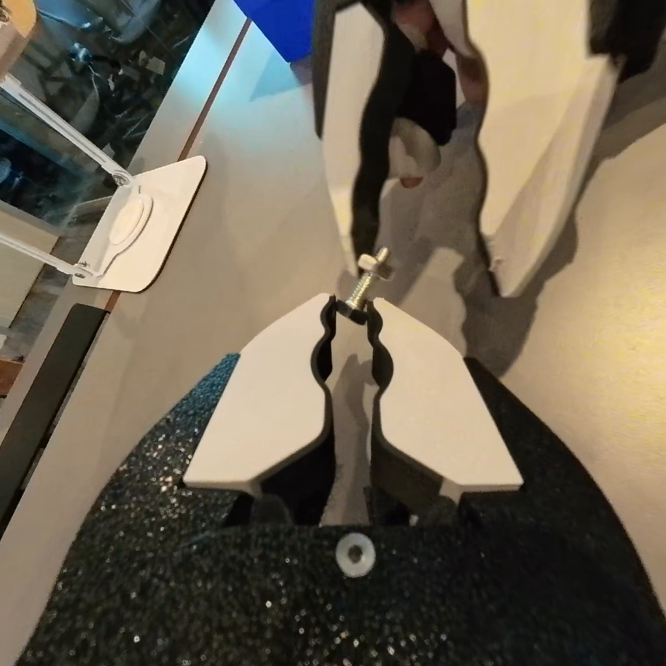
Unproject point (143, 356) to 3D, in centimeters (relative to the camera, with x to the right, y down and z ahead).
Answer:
(-16.5, 2.0, 30.5)

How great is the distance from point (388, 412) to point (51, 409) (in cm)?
42.5

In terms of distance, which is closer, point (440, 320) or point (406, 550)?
point (406, 550)

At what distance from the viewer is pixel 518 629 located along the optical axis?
42 millimetres

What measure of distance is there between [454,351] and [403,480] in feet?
0.136

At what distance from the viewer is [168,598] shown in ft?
0.156

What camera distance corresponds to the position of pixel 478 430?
7.2 cm

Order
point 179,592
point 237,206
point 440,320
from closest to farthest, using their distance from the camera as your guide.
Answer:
1. point 179,592
2. point 440,320
3. point 237,206

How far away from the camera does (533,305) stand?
140 millimetres

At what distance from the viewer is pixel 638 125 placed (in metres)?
0.138

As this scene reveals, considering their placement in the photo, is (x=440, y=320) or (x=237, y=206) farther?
(x=237, y=206)

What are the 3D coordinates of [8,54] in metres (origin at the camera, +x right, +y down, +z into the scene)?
(-0.296, -0.256, 0.317)

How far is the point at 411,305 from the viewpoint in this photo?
0.568ft

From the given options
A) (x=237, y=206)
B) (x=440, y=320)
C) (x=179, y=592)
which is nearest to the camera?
(x=179, y=592)

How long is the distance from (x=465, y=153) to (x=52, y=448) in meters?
0.434

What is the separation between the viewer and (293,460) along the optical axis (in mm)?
68

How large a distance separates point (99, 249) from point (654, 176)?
0.535 meters

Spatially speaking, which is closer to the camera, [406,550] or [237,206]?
[406,550]

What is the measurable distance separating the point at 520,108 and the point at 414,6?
3.07 inches

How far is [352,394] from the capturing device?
0.175m

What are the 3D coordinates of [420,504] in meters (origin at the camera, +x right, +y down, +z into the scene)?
(0.019, 0.037, 0.071)

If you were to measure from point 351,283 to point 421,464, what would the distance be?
0.479 feet

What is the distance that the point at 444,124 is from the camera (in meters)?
0.144
